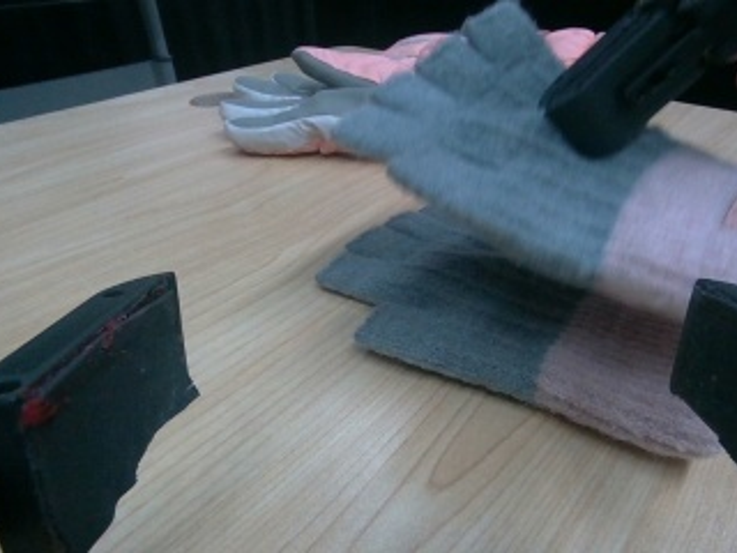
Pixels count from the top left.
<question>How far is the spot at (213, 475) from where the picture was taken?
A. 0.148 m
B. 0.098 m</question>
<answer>A</answer>
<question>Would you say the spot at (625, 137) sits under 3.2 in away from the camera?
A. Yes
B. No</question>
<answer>B</answer>
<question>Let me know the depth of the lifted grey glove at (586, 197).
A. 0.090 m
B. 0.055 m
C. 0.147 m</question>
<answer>C</answer>
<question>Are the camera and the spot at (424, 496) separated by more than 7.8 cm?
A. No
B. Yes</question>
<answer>B</answer>
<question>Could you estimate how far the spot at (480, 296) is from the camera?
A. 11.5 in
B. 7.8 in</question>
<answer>B</answer>
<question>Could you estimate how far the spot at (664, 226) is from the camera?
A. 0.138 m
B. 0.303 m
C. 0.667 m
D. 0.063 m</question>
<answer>A</answer>
